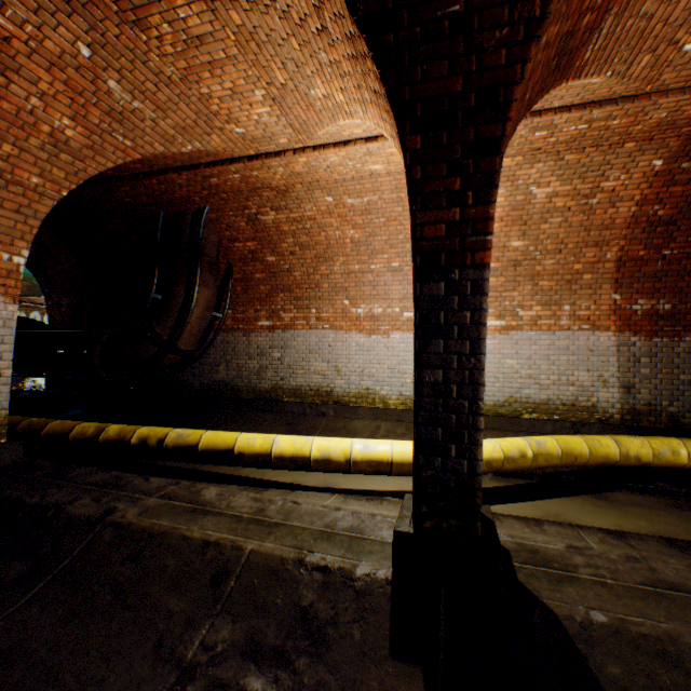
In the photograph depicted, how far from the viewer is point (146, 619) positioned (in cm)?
199

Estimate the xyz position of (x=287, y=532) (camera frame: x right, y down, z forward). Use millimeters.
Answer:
(-424, 1375, 2535)

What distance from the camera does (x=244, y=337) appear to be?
27.3ft

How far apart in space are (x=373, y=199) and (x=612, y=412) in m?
5.74

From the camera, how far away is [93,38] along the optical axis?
10.8 feet

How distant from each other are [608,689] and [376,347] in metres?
6.08

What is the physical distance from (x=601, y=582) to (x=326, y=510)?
1.90 m

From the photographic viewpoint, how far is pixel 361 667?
1.69 meters

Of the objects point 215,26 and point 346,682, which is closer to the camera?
point 346,682

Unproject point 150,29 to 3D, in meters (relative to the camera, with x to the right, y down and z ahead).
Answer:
(-1.86, -3.02, 3.30)

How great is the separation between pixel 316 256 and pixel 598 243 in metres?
5.20

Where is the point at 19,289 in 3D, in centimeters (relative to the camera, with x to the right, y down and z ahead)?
(-377, -64, 400)

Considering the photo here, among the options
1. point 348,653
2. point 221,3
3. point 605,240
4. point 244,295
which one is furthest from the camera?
point 244,295

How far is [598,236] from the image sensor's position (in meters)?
5.91

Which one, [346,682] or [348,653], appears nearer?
[346,682]

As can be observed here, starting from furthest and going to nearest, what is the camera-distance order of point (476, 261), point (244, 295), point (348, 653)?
point (244, 295) → point (476, 261) → point (348, 653)

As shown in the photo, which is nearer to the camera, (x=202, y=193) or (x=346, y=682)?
(x=346, y=682)

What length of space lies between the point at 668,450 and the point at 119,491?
6.77 meters

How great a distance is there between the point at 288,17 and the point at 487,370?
6007 mm

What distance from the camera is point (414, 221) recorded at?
7.36 feet

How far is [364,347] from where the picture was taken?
7.48 m

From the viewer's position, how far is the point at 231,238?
300 inches

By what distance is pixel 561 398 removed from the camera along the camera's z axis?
638 cm
